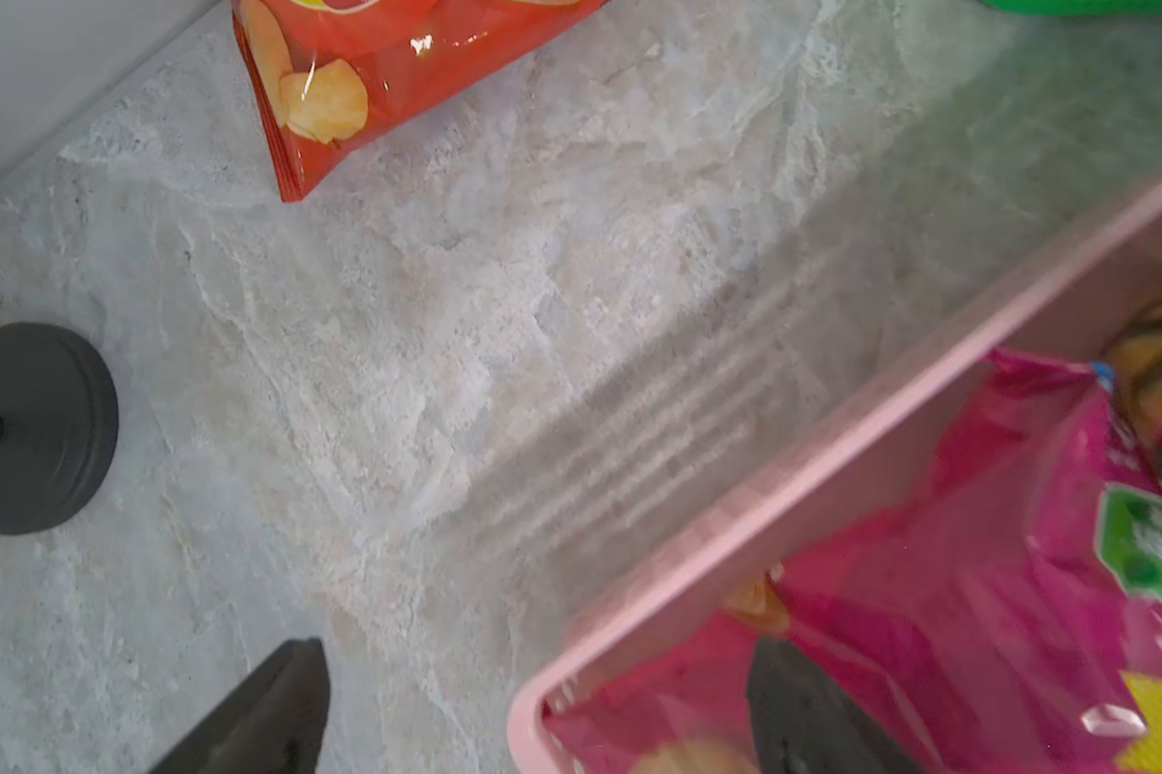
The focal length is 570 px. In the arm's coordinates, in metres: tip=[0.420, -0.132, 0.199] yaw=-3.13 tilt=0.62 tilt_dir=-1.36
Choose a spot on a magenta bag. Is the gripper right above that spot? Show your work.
Magenta bag: at (1021, 617)
Spot straight below the gripper: (594, 499)
Offset right in the picture ~ 0.126 m
Offset up in the picture ~ -0.016 m
Picture right, in the arm's axes = (cos(yaw), sin(yaw)) = (cos(-3.13), sin(-3.13)) = (-1.000, -0.012)
Picture up, in the arm's axes = (-sin(yaw), cos(yaw)) = (0.012, -1.000)
Move = offset right * picture right + offset up * picture up = 0.126 * (-1.000, -0.012) + (-0.016) * (0.012, -1.000) = (-0.126, 0.014) m
Goal = tip + move = (0.420, -0.132) + (-0.126, 0.014) = (0.294, -0.118) m
Length of the move = sqrt((-0.126)**2 + 0.014**2) = 0.127 m
Lined up (within 0.02 m)? 0.127 >= 0.02, so no
